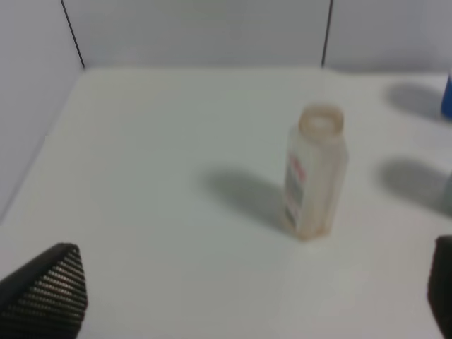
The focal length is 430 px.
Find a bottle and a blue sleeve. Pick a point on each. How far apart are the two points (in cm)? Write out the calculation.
Bottle: pixel (316, 171), depth ≈ 36.3 cm
Blue sleeve: pixel (446, 95), depth ≈ 58.2 cm
Difference in the image plane ≈ 24.2 cm
Depth difference = 58.2 - 36.3 = 21.9 cm
Total distance = √(difference in the image plane² + depth difference²) = √(24.2² + 21.9²) = 32.6 cm
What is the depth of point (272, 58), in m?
0.689
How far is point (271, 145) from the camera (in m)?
0.552
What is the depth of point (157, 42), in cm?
68.4
